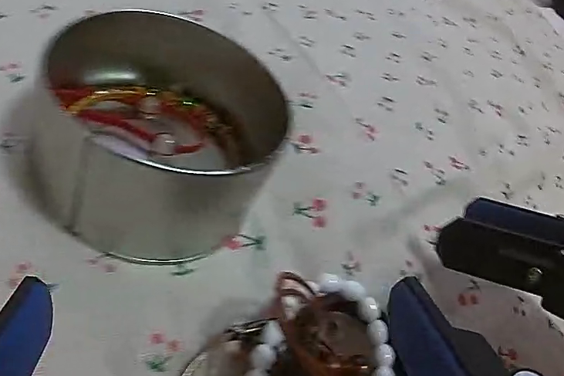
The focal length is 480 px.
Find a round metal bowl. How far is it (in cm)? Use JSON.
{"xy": [136, 204], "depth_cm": 15.3}
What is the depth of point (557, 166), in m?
0.319
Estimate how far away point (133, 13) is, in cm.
20.2
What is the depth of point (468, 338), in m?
0.084
